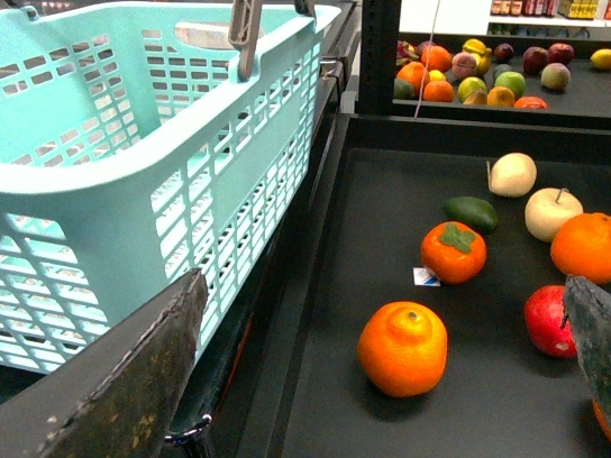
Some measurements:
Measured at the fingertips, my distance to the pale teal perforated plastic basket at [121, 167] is 132 millimetres.
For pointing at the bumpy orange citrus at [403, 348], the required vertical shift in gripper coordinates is down.
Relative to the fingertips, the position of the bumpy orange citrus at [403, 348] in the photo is lower.
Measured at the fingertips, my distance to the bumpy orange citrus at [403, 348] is 366 millimetres.
